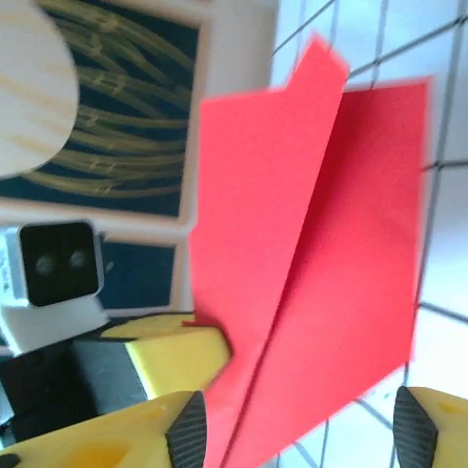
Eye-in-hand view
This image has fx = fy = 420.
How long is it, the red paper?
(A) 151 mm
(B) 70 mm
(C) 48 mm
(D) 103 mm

(A) 151 mm

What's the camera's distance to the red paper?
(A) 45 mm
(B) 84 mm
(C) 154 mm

(C) 154 mm

